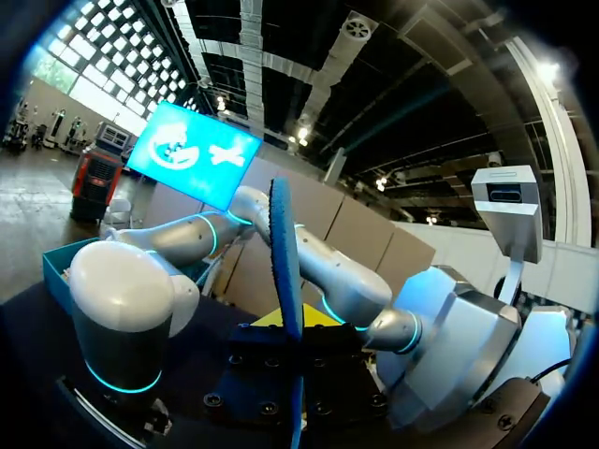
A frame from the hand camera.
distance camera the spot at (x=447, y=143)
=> 13.9 ft.
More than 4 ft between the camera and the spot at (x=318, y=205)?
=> Yes.
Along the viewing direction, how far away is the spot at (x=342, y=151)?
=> 25.3 ft.
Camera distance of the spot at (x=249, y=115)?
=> 26.2 ft.
